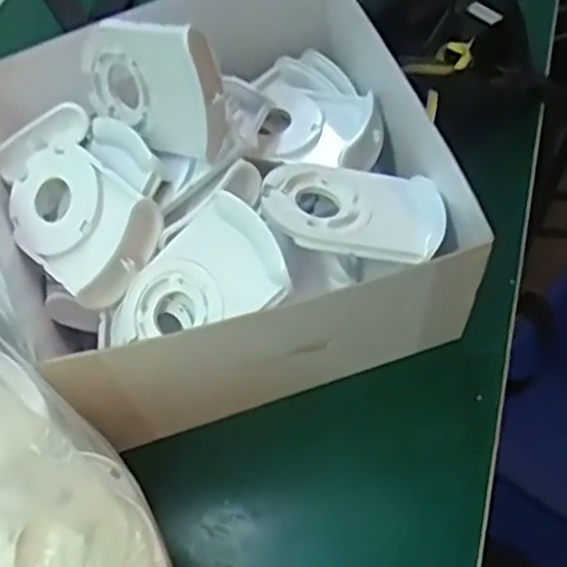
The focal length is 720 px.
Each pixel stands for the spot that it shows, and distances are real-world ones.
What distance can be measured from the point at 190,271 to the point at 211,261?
11 mm

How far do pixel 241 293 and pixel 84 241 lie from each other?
0.283ft

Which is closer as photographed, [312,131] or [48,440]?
[48,440]

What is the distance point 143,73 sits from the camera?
0.353 meters

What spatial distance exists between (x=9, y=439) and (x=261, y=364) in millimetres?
116

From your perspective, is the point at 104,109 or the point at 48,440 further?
the point at 104,109

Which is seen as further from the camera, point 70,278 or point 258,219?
point 70,278

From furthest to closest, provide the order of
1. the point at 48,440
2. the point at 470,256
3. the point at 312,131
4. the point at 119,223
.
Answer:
the point at 312,131 > the point at 119,223 > the point at 470,256 > the point at 48,440

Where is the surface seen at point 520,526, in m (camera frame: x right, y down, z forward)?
(0.340, 0.348, 0.974)

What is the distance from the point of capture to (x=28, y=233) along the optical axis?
365 mm

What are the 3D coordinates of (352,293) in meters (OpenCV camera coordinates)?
(0.029, 0.005, 0.299)

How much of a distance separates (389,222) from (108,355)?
0.469 ft

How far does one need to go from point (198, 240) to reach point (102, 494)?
12.8cm

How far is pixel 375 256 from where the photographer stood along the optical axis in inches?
12.80

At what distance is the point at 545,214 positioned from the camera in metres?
1.408

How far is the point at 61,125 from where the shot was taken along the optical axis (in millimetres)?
381

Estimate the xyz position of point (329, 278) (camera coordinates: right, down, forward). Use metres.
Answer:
(0.022, -0.001, 0.338)

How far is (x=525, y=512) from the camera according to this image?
95.2 cm

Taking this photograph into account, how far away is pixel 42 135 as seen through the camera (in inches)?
15.11

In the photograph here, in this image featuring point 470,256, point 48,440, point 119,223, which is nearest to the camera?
point 48,440

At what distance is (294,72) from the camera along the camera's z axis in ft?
1.398

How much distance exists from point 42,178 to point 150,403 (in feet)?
0.406

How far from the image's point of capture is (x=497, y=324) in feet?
1.249
